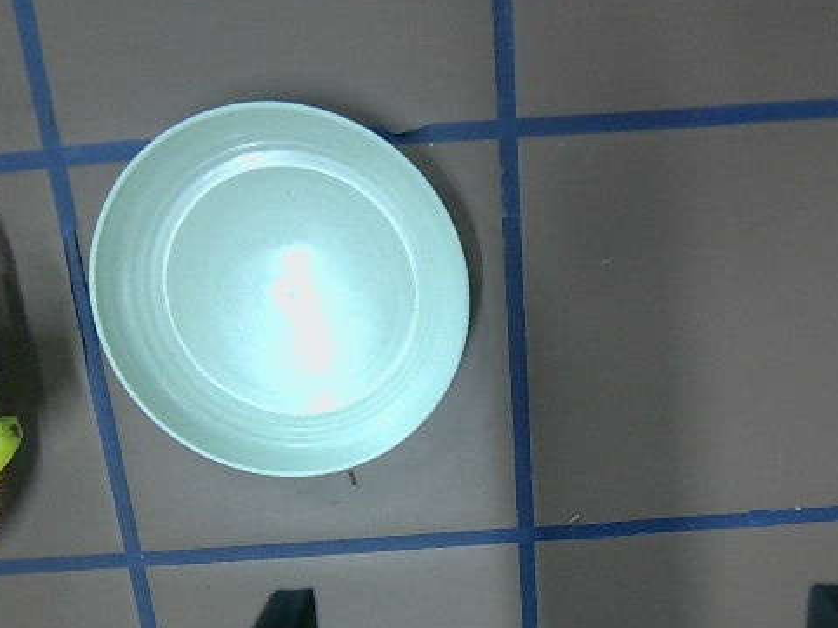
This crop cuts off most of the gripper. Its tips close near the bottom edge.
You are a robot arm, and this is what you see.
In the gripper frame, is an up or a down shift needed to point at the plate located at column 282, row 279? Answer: up
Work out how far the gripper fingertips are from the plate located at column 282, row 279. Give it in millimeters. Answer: ~330 mm
